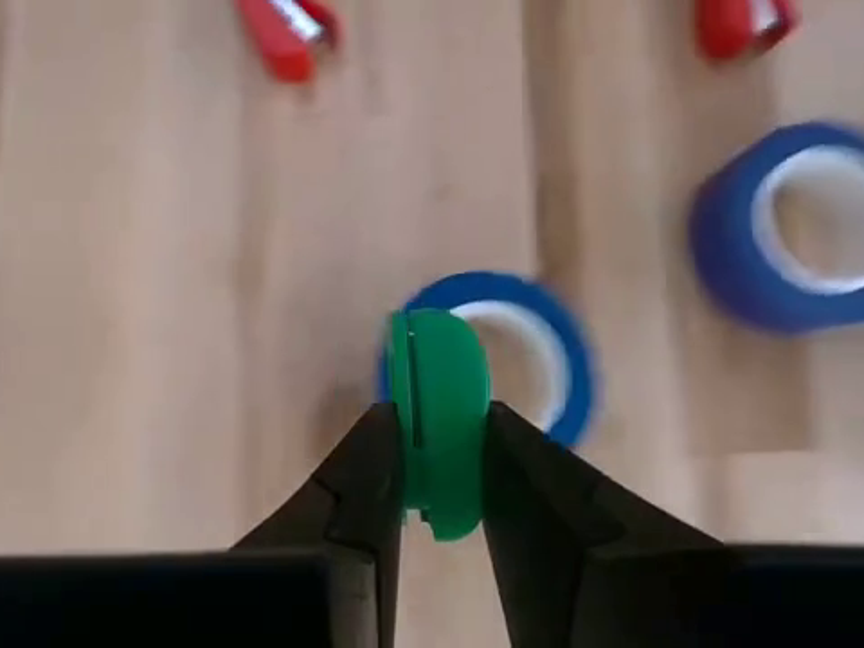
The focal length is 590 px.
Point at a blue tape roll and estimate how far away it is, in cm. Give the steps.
Position in the image: (783, 297)
Edges: (789, 126), (829, 326)
Span in pixels = √((829 - 789)² + (326 - 126)²) = 204 px
Actual span ≈ 5.9 cm
Depth = focal length × actual span / span in pixels = 590 × 5.9 / 204 = 17.1 cm
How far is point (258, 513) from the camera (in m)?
0.179
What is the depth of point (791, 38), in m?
0.204
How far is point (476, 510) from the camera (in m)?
0.096
